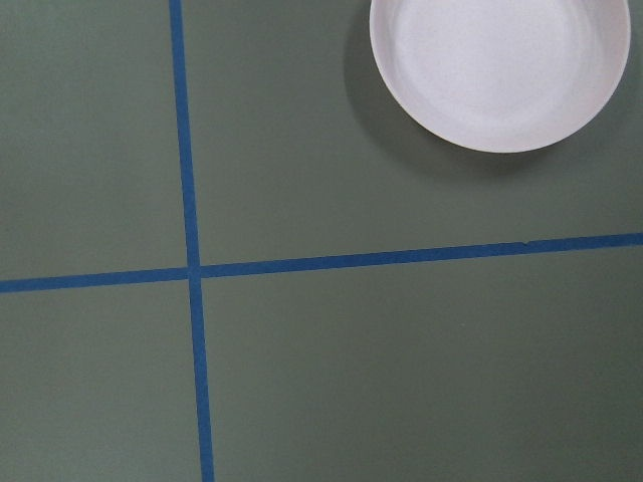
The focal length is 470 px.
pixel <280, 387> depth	377 mm
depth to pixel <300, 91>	383 mm
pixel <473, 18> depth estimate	377 mm
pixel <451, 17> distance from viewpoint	378 mm
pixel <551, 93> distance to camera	371 mm
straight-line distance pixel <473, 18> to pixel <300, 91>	152 mm
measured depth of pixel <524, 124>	367 mm
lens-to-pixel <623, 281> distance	374 mm
